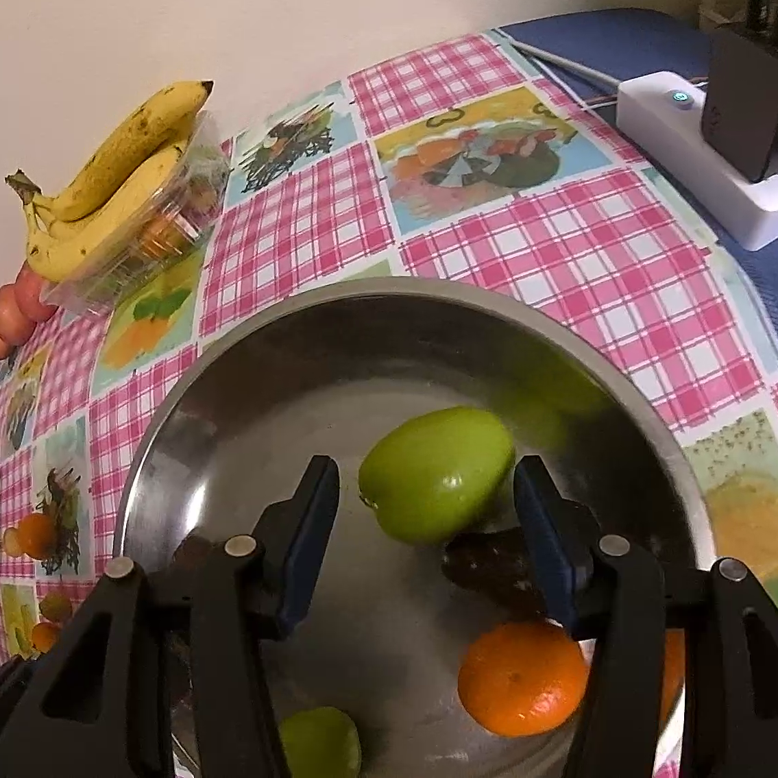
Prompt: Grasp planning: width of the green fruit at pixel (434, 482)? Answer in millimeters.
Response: 48 mm.

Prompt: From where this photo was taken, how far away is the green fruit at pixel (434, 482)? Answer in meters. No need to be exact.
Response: 0.11 m.

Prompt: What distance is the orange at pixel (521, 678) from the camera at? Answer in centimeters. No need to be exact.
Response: 9 cm.

